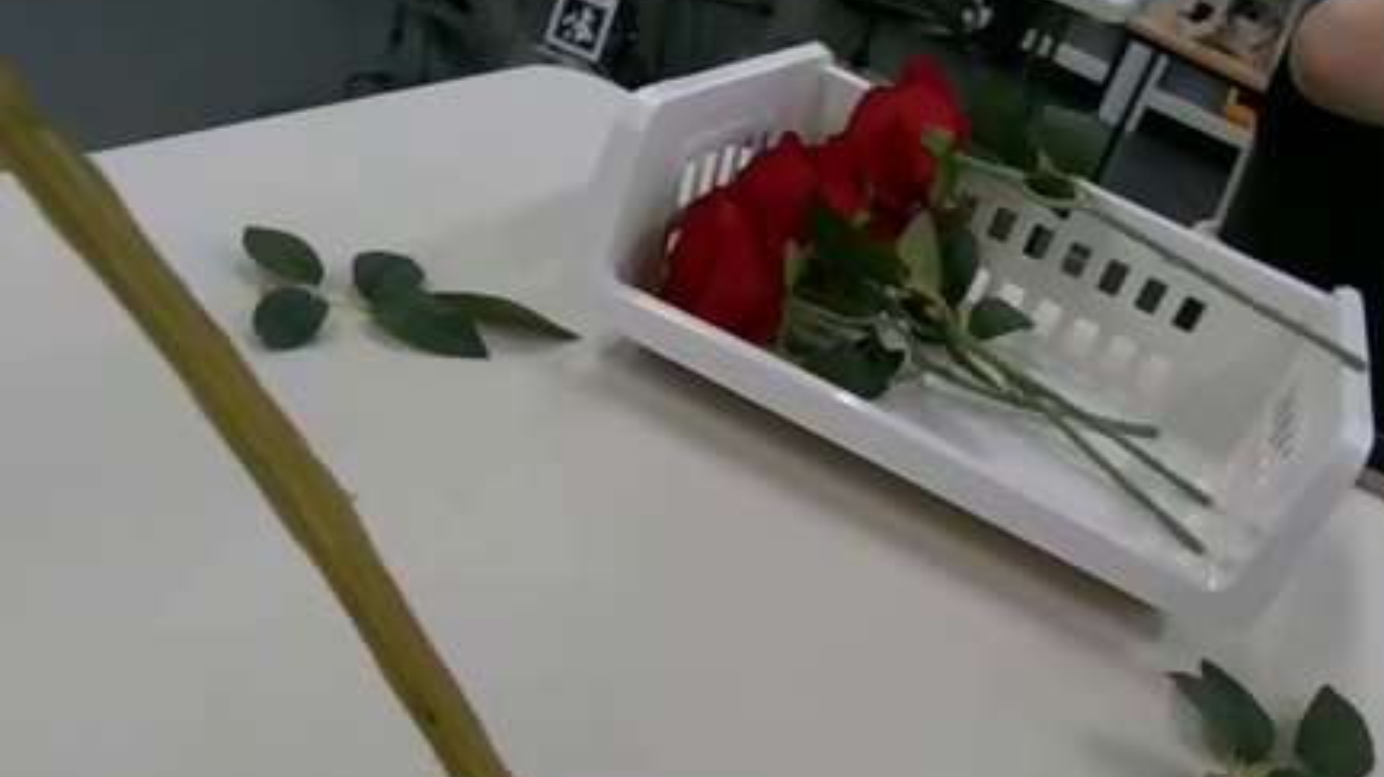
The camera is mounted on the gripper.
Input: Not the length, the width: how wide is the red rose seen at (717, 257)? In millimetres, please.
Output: 59 mm
